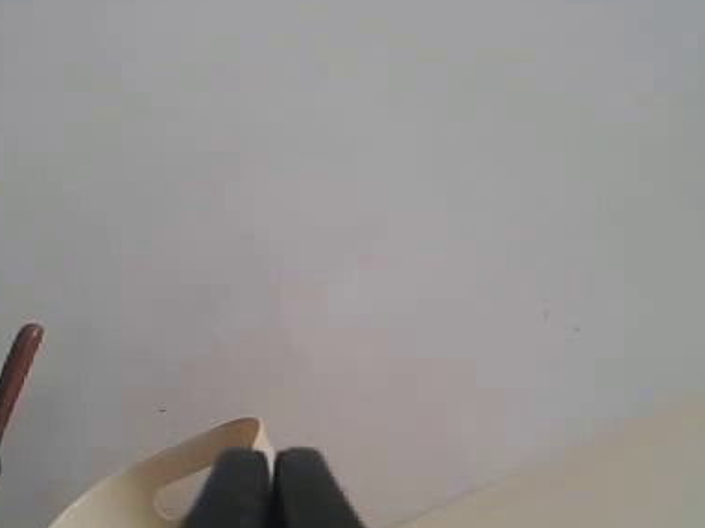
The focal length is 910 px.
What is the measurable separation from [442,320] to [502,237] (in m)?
0.073

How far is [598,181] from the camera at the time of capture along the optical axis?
631 millimetres

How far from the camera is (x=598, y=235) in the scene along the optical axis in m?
0.641

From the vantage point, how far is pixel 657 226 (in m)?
0.639

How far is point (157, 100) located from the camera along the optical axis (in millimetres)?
617

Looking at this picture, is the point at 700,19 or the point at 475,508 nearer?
the point at 700,19

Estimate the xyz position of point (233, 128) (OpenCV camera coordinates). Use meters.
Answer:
(-0.082, -0.094, 0.622)

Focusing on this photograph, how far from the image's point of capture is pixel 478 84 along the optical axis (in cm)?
61.3

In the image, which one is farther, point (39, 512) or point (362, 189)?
point (39, 512)

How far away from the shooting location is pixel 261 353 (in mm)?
667

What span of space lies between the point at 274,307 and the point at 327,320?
0.131ft

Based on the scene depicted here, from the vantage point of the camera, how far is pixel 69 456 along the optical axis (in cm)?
69.2

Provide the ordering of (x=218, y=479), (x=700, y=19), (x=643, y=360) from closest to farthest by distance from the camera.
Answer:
1. (x=218, y=479)
2. (x=700, y=19)
3. (x=643, y=360)

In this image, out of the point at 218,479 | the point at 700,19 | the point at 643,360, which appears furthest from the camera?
the point at 643,360

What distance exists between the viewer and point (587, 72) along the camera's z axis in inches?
24.06

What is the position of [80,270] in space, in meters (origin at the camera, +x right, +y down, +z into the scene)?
(-0.199, 0.005, 0.651)

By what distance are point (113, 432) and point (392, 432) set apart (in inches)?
8.37

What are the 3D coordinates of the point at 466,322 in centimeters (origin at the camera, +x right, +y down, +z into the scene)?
(8.0, 4.1, 65.9)

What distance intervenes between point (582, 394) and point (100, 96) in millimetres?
400

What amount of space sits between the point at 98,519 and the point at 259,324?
0.609 ft

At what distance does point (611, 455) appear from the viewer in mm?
652

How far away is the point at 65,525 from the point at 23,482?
90 mm

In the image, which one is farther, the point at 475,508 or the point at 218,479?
the point at 475,508
